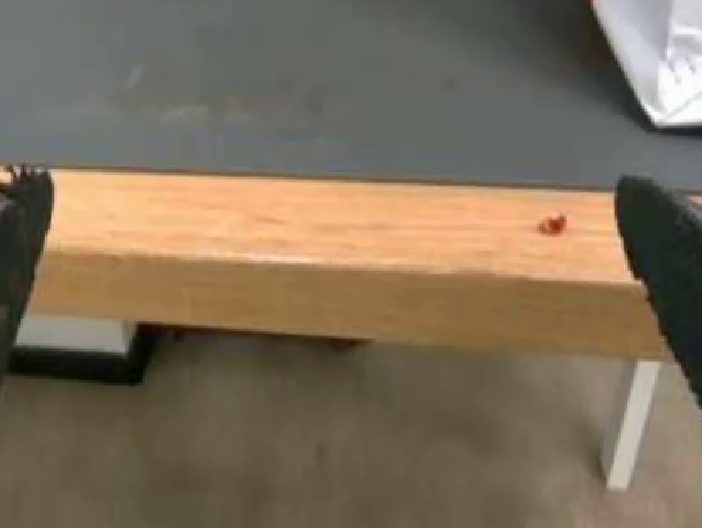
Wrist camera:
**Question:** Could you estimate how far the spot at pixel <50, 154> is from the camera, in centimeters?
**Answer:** about 25.6 cm

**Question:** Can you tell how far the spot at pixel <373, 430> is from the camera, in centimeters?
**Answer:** about 120.8 cm

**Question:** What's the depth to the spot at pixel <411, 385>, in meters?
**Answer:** about 1.274 m

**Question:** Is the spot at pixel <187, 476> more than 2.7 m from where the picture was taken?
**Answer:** no

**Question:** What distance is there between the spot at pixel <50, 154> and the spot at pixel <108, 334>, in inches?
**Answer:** about 41.4 in

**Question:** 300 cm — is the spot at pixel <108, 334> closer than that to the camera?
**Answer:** yes

